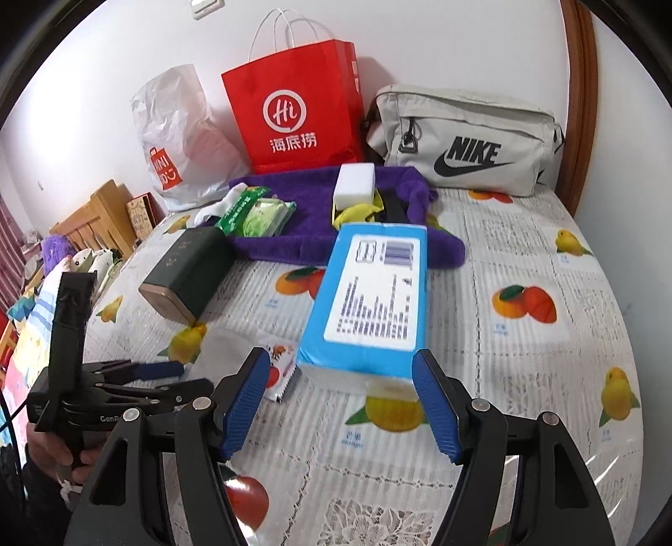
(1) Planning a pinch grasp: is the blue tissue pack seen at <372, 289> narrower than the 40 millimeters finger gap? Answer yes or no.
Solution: No
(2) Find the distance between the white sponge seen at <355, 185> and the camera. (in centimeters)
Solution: About 32.6 centimeters
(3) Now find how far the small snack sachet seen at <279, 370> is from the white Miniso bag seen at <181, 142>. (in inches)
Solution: About 17.8 inches
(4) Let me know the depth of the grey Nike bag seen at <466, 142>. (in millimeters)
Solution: About 332 millimeters
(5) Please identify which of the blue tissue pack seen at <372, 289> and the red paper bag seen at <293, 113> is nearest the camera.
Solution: The blue tissue pack
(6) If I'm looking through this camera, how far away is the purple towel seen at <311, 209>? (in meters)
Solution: About 0.401 meters
